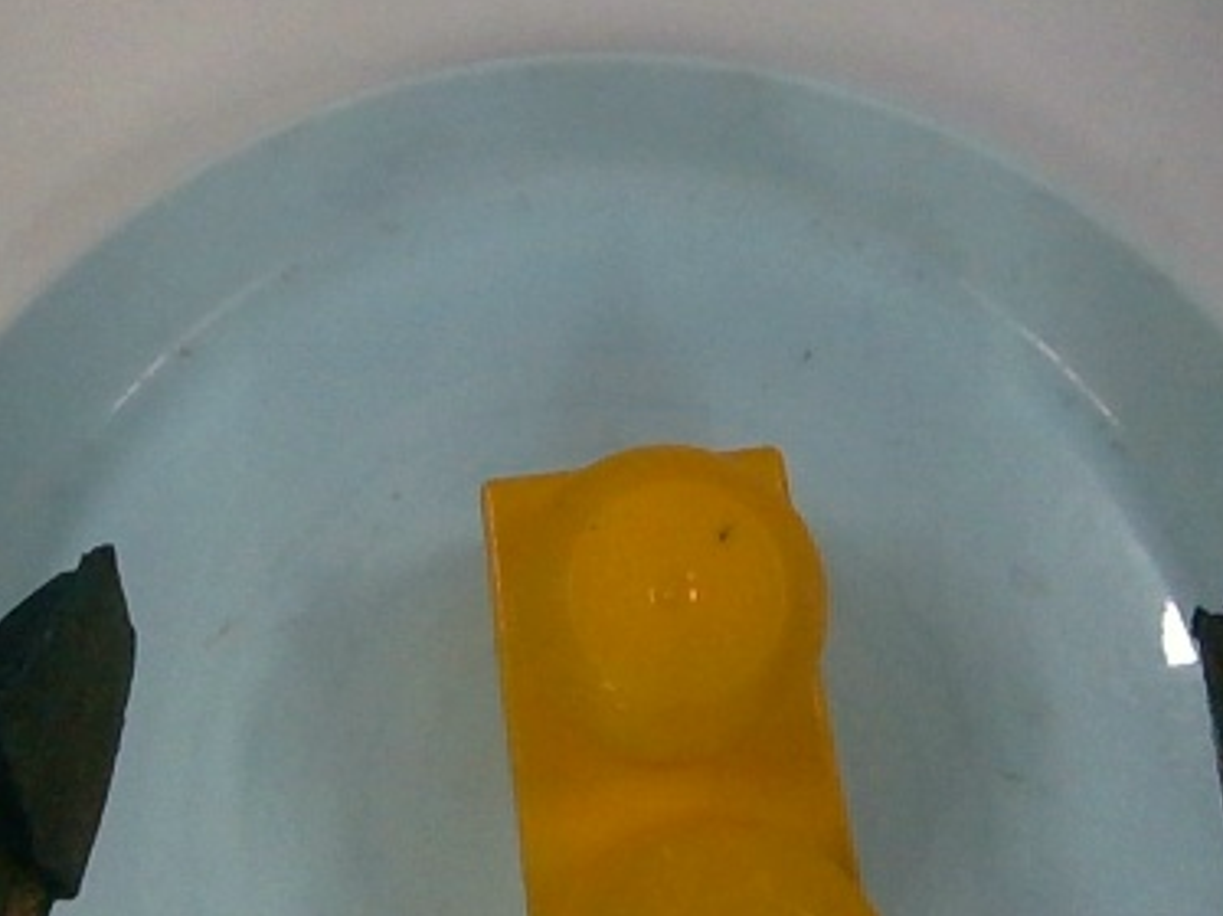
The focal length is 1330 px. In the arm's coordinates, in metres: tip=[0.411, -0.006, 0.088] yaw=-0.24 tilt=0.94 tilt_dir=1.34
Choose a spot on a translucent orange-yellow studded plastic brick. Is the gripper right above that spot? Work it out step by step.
Translucent orange-yellow studded plastic brick: at (691, 786)
Where the gripper would land: (652, 638)
Offset right in the picture ~ 0.003 m
Offset up in the picture ~ -0.011 m
Picture right, in the arm's axes = (cos(yaw), sin(yaw)) = (cos(-0.24), sin(-0.24)) = (0.971, -0.238)
Picture up, in the arm's axes = (-sin(yaw), cos(yaw)) = (0.238, 0.971)
Move = offset right * picture right + offset up * picture up = 0.003 * (0.971, -0.238) + (-0.011) * (0.238, 0.971) = (0.000, -0.011) m
Target = tip + move = (0.411, -0.006) + (0.000, -0.011) = (0.411, -0.017) m
Distance to move = sqrt(0.000**2 + (-0.011)**2) = 0.011 m
Lined up (within 0.02 m)? 0.011 < 0.02, so yes
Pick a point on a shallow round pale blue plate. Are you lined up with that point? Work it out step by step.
Shallow round pale blue plate: at (259, 459)
Where the gripper would land: (652, 638)
Offset right in the picture ~ -0.045 m
Offset up in the picture ~ 0.032 m
Picture right, in the arm's axes = (cos(yaw), sin(yaw)) = (cos(-0.24), sin(-0.24)) = (0.971, -0.238)
Picture up, in the arm's axes = (-sin(yaw), cos(yaw)) = (0.238, 0.971)
Move = offset right * picture right + offset up * picture up = -0.045 * (0.971, -0.238) + 0.032 * (0.238, 0.971) = (-0.036, 0.042) m
Target = tip + move = (0.411, -0.006) + (-0.036, 0.042) = (0.375, 0.036) m
Distance to move = sqrt((-0.036)**2 + 0.042**2) = 0.055 m
Lined up (within 0.02 m)? 0.055 >= 0.02, so no
